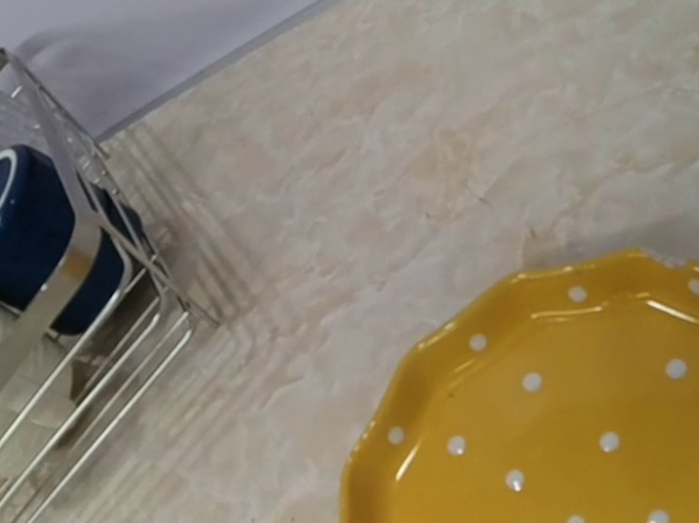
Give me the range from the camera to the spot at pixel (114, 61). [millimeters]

About 550 mm.

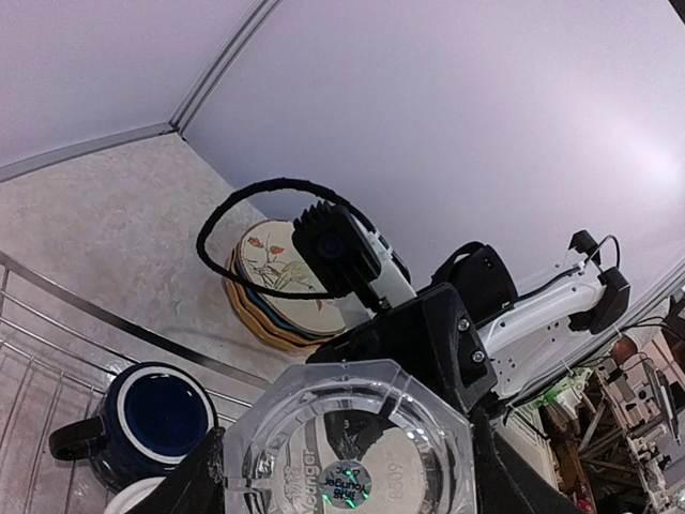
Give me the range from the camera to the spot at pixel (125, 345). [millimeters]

About 334 mm.

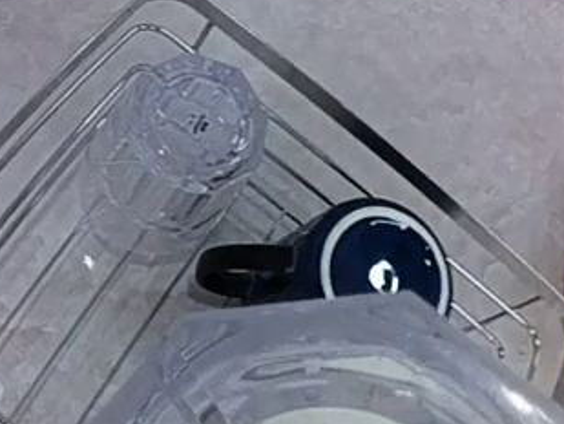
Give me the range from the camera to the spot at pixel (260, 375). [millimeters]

About 82 mm.

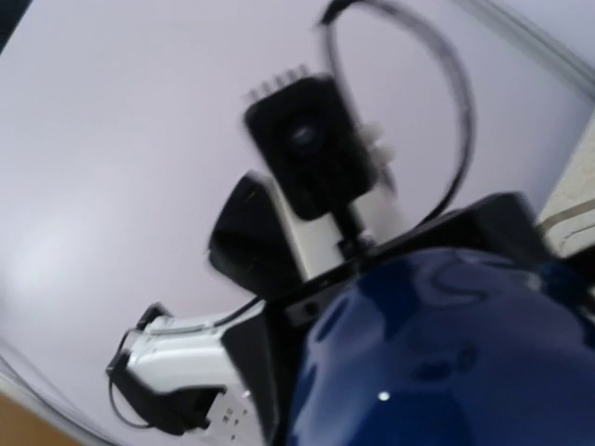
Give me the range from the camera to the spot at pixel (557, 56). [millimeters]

About 757 mm.

